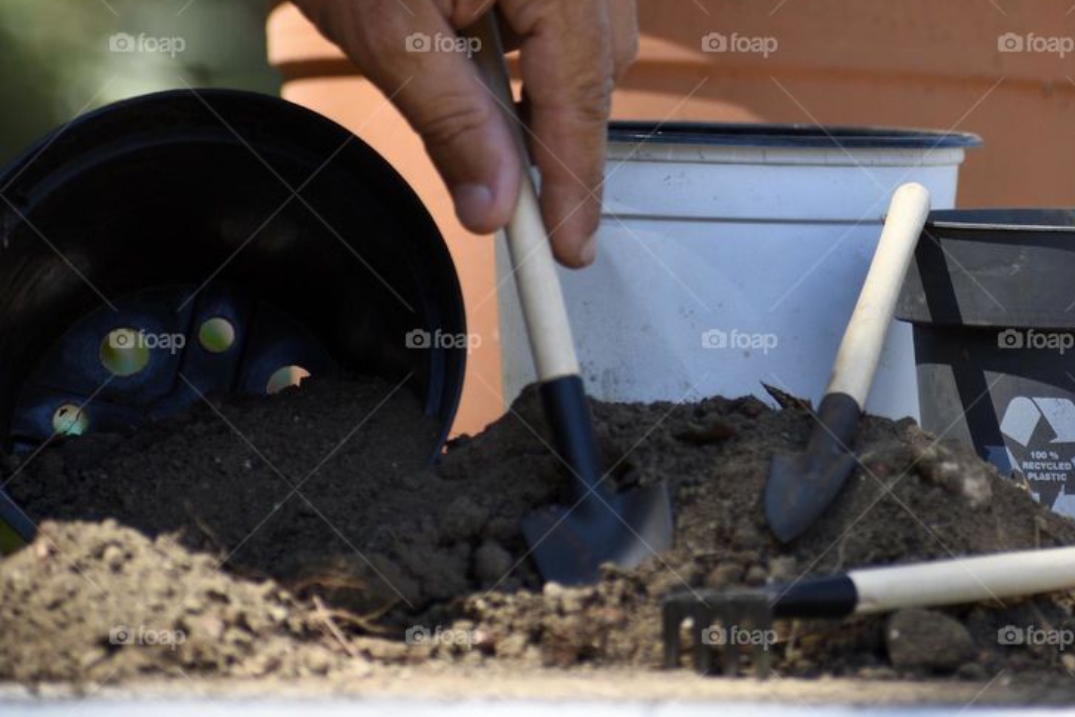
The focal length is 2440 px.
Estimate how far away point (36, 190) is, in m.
0.639
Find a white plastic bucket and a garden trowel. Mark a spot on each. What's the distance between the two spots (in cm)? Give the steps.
White plastic bucket: at (735, 259), depth ≈ 71.1 cm
Garden trowel: at (563, 397), depth ≈ 60.6 cm
Difference across the image ≈ 5.3 cm
Depth difference = 71.1 - 60.6 = 10.5 cm
Distance = √(difference across the image² + depth difference²) = √(5.3² + 10.5²) = 11.8 cm
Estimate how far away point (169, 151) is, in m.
0.658
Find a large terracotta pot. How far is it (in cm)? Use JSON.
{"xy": [866, 19], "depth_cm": 84.4}
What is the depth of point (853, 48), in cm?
84.6
